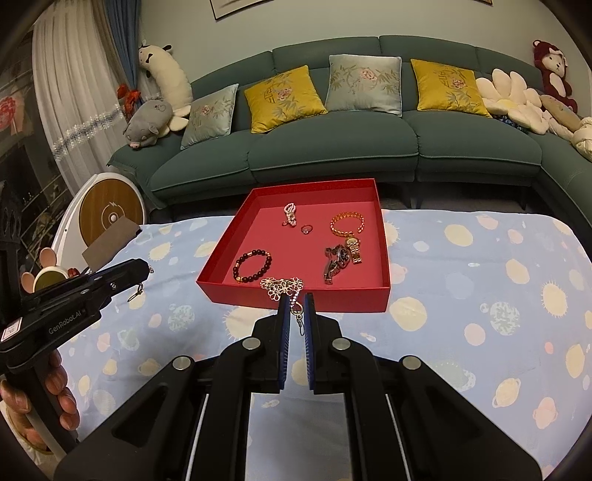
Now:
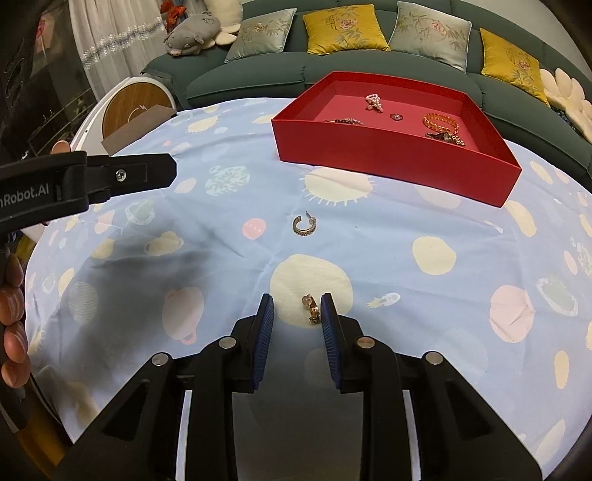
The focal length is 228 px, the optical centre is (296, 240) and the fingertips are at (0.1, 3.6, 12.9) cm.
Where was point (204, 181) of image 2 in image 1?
[166, 318]
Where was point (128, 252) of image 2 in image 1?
[128, 371]
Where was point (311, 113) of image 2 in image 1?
[228, 258]
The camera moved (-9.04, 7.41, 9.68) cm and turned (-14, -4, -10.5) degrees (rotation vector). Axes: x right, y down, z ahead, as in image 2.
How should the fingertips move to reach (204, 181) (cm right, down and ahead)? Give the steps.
In image 1: (166, 318)
Lens distortion: too large to triangulate
Depth by eye ≈ 23.6 cm
Right of the camera ≈ -10.4 cm
Down from the camera ≈ -6.6 cm
From the fingertips = (right, down, depth) − fingertips = (-10.4, -6.6, 23.6) − (0.1, 3.6, 12.9) = (-10.5, -10.2, 10.7) cm
Would closing now pinch that exact spot? no
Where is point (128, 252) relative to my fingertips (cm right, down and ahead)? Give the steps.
In image 1: (128, 371)
Lens distortion: too large to triangulate
Depth by eye ≈ 18.6 cm
Right of the camera ≈ -17.1 cm
Down from the camera ≈ 1.2 cm
From the fingertips = (right, down, depth) − fingertips = (-17.1, 1.2, 18.6) − (0.1, 3.6, 12.9) = (-17.2, -2.4, 5.7) cm
Would closing now pinch that exact spot? no
